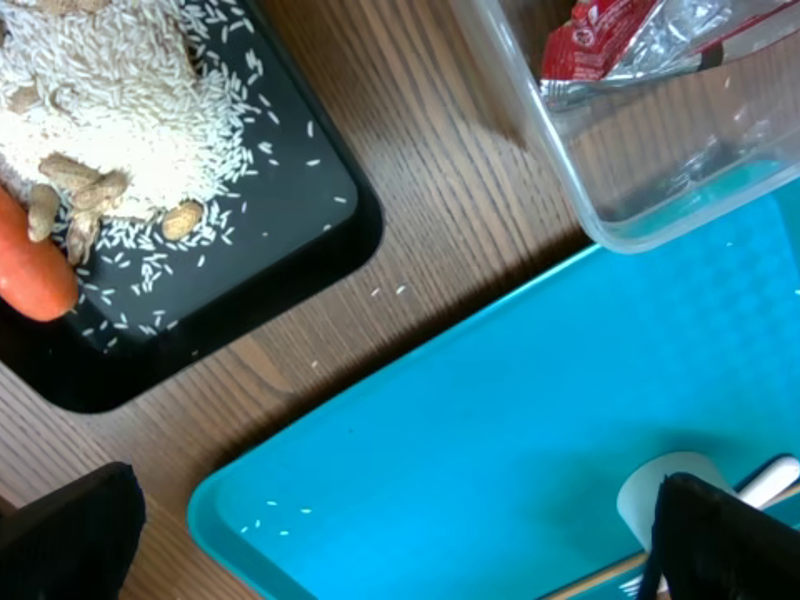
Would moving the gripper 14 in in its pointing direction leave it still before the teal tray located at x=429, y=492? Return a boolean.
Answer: false
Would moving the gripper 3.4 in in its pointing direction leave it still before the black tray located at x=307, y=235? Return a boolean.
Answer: true
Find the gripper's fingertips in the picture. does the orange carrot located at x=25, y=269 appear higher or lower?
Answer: higher
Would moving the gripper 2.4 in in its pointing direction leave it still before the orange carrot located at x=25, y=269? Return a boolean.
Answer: true
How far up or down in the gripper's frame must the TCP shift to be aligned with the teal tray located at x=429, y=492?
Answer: down by 8.1 in
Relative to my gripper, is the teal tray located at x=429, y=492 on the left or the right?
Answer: right
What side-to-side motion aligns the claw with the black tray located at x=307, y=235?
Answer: left by 1.8 in
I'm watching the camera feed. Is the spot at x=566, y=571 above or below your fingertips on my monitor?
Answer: below
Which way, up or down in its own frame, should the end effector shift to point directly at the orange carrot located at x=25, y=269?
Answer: down
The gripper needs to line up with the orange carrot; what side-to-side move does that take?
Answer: left by 6.6 in
